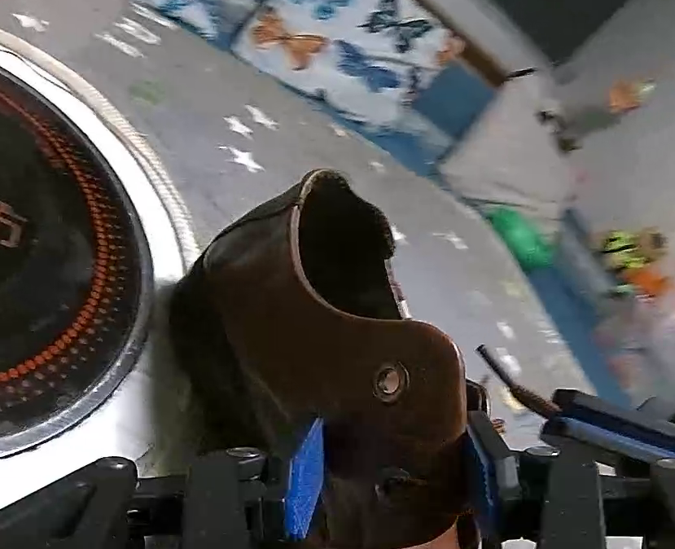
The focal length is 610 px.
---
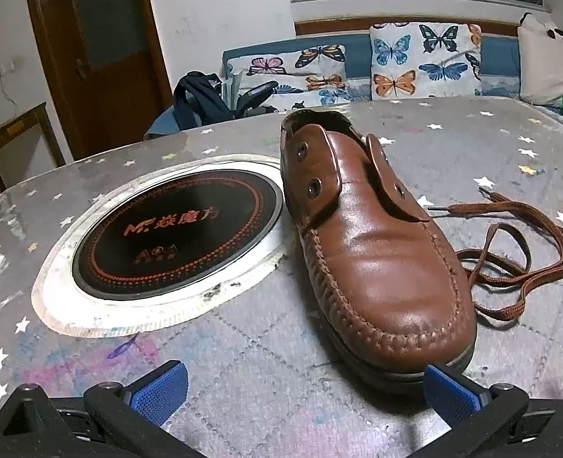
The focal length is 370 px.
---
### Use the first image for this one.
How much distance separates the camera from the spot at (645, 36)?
258.2 centimeters

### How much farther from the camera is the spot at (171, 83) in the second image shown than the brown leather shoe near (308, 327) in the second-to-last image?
185.1 centimeters

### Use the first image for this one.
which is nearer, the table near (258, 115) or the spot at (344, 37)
The table near (258, 115)

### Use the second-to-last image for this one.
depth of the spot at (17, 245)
22.2 centimeters

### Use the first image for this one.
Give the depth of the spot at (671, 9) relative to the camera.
250.2 centimeters

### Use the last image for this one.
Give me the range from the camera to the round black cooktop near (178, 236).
35.2 centimeters

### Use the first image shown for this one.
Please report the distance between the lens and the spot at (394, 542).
15.0 centimeters

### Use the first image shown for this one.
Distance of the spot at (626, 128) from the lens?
251.2 centimeters

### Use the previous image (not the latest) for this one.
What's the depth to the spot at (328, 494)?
15.8 centimeters

